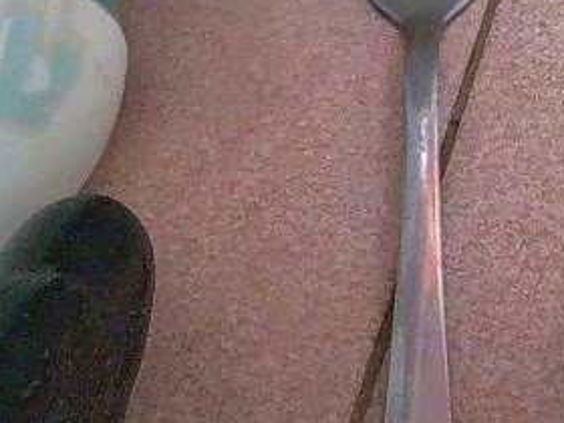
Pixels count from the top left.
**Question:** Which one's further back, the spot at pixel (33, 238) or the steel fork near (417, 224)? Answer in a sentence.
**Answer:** I think the steel fork near (417, 224).

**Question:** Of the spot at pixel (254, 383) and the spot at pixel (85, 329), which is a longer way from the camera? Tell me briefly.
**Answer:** The spot at pixel (254, 383), I'd say.

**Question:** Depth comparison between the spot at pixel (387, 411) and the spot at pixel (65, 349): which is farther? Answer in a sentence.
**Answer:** The spot at pixel (387, 411) is further away.

